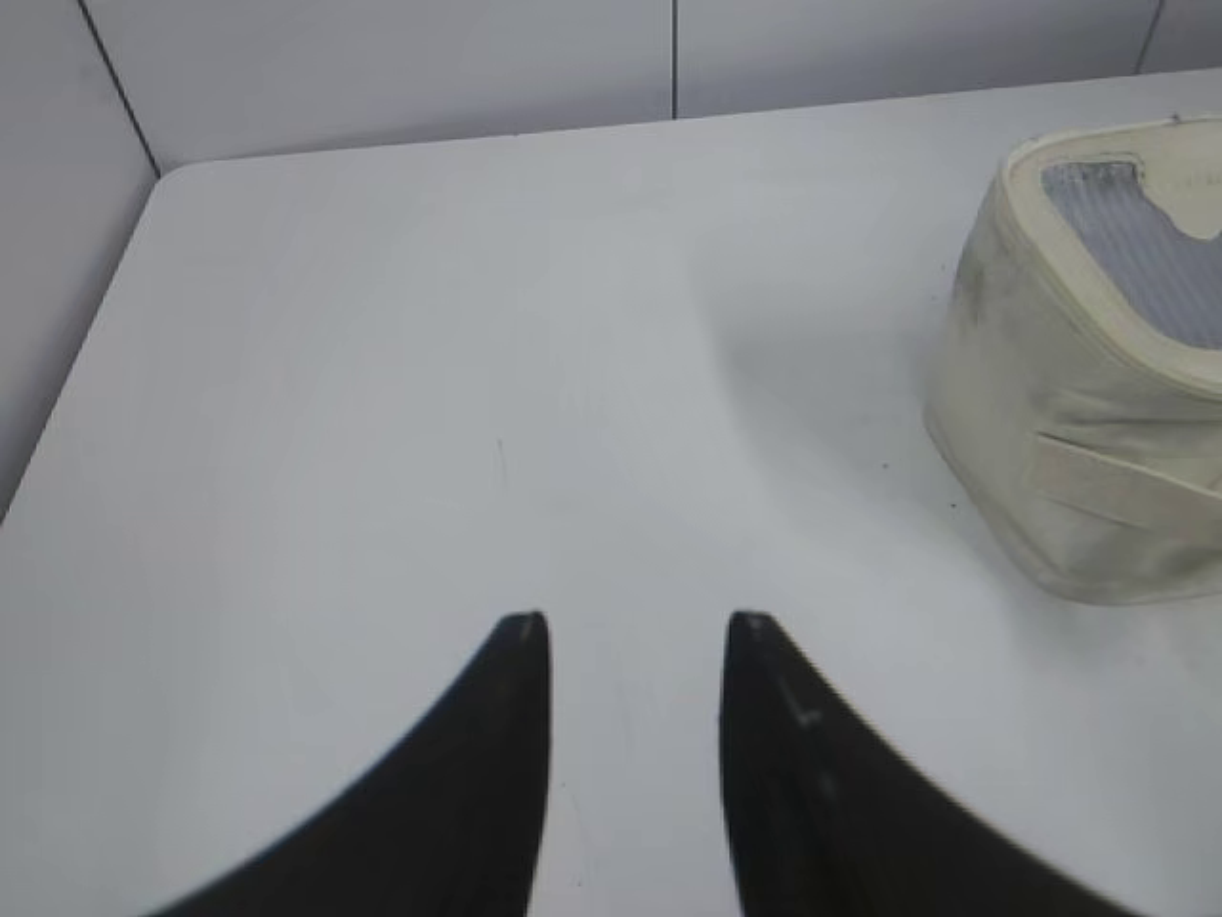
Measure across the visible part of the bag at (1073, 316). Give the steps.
Physical span: about 19.4 cm
Edges: (1073, 132), (1073, 600)
Span in the image = 600 - 132 = 468 px
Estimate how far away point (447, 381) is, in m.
0.523
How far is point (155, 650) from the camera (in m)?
0.414
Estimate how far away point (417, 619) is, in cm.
41.8
